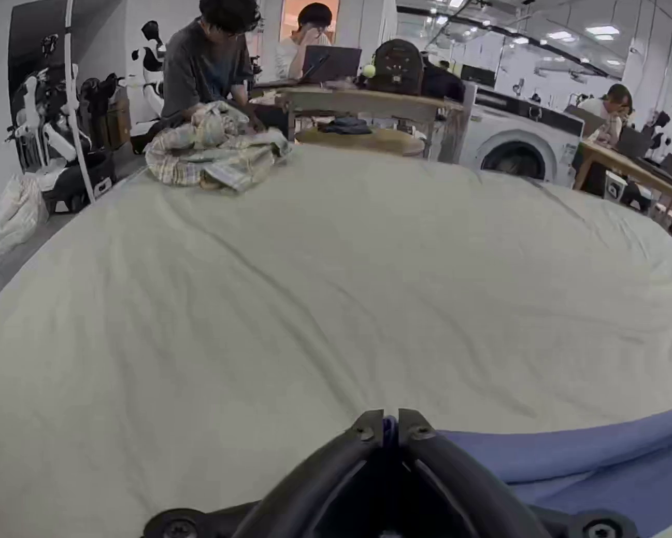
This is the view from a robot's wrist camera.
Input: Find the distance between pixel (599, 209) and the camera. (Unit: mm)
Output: 706 mm.
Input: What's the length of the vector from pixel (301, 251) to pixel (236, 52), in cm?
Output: 137.7 cm.
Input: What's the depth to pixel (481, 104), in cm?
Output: 99.6 cm.
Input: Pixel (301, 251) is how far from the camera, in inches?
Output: 17.1 in.
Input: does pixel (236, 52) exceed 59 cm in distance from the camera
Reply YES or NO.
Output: YES.
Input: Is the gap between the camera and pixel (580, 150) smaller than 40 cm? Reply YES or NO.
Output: NO.
